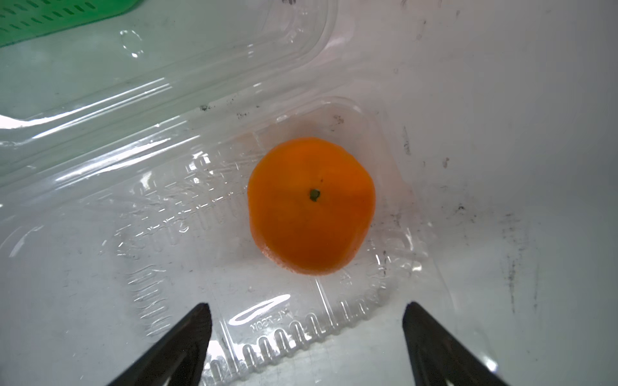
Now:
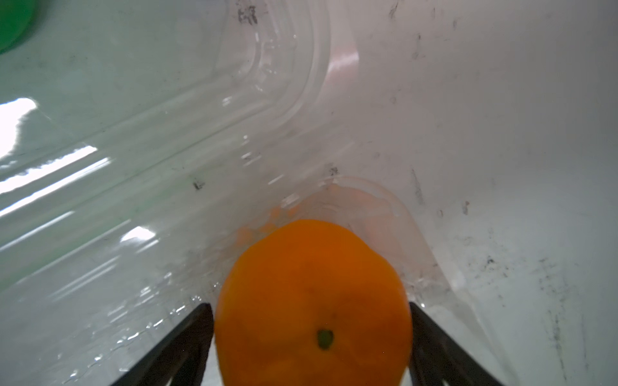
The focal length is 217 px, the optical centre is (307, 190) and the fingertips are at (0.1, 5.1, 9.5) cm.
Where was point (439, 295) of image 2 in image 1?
[412, 226]
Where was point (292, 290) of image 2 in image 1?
[298, 163]
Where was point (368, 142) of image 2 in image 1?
[372, 101]
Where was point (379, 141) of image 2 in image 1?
[380, 101]
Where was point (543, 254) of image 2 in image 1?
[509, 210]
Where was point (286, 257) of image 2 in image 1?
[297, 145]
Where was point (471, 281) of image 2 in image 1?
[441, 221]
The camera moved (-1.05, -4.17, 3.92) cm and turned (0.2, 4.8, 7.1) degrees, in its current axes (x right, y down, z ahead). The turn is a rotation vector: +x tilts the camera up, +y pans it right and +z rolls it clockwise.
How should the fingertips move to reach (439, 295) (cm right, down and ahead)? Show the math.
Match in image 1: (412, 226)
Lens distortion: small
Corrected for the turn = (412, 226) rotated by (-0.2, -4.8, -7.1) degrees = (394, 214)
Disparity in y = 214 − 295 = -81 px
Pixels from centre = 214 − 190 = 24 px
Depth = (focal length × move down − pixels from centre × move ahead) / disparity = (217 × (-4.17) − 24 × 3.92) / (-81) = (-904.89 − 94.08) / (-81) = -998.97 / (-81) = 12.3 cm
Right of the camera ≈ 7.5 cm
Down from the camera ≈ 5.6 cm
Offset = (right, down, depth) − fingertips = (7.5, 5.6, 12.3) − (0.1, 5.1, 9.5) = (7.4, 0.5, 2.8) cm
Between the fingers? no
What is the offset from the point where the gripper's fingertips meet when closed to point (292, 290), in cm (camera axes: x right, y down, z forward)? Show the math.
Match in image 1: (298, 163)
Lens distortion: small
Corrected for the turn = (298, 163) rotated by (-0.2, -4.8, -7.1) degrees = (276, 166)
Disparity in y = 166 − 290 = -124 px
Pixels from centre = 166 − 190 = -24 px
Depth = (focal length × move down − pixels from centre × move ahead) / disparity = (217 × (-4.17) − (-24) × 3.92) / (-124) = (-904.89 − (-94.08)) / (-124) = -810.81 / (-124) = 6.5 cm
Right of the camera ≈ -0.5 cm
Down from the camera ≈ 2.8 cm
Offset = (right, down, depth) − fingertips = (-0.5, 2.8, 6.5) − (0.1, 5.1, 9.5) = (-0.6, -2.3, -3.0) cm
Between the fingers? no
